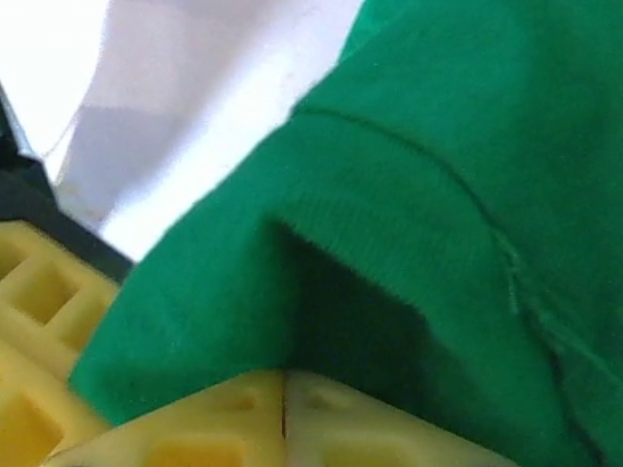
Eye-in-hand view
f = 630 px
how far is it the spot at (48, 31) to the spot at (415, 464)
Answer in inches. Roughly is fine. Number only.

15

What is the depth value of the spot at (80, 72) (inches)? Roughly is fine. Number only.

13

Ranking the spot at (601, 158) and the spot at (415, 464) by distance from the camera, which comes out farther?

spot at (601, 158)

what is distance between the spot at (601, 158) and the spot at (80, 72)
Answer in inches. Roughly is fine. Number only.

12

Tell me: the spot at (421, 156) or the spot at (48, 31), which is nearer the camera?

spot at (421, 156)

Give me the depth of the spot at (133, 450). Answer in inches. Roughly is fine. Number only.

3

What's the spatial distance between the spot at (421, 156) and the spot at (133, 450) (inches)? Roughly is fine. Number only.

2

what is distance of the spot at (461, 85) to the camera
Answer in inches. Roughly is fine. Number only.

3

